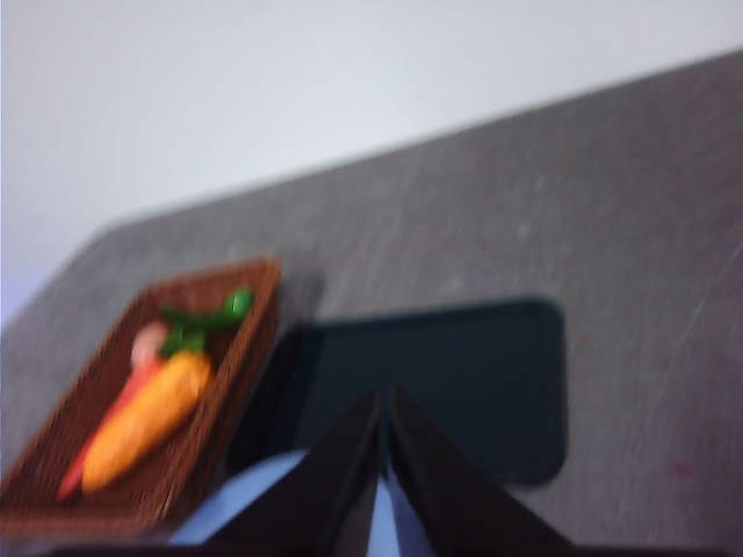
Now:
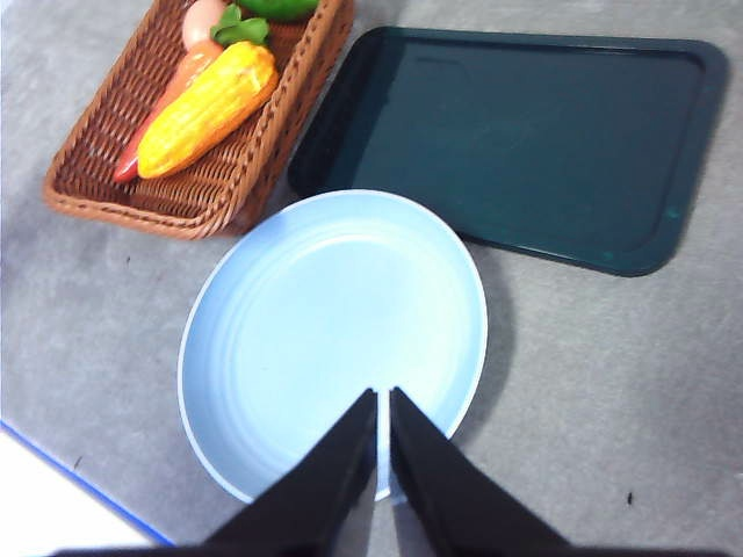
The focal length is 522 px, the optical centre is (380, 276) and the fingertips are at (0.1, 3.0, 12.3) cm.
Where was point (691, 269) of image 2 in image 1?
[581, 470]
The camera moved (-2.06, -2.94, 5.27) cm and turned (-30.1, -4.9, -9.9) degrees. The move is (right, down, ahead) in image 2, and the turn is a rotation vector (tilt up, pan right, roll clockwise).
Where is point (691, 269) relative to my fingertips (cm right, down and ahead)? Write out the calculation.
Same point in image 1: (581, 470)
Lens distortion: small
Corrected for the turn = (581, 470) rotated by (30.1, 4.9, 9.9) degrees = (607, 224)
Disparity in x = 607 - 691 = -84 px
Pixels from centre = 607 - 380 = 227 px
Depth = (focal length · move right - pixels from centre · move ahead) / disparity = (522 · (-2.06) - 227 · 5.27) / (-84) = (-1075.32 - 1196.29) / (-84) = -2271.61 / (-84) = 27.0 cm
Right of the camera = (x - centre x) · depth / focal length = (691 - 380) · 27.0 / 522 = 16.1 cm
Down from the camera = (y - centre y) · depth / focal length = (269 - 276) · 27.0 / 522 = -0.4 cm
From the fingertips = (right, down, depth) - fingertips = (16.1, -0.4, 27.0) - (0.1, 3.0, 12.3) = (16.0, -3.4, 14.7) cm
Would closing now pinch that exact spot? no
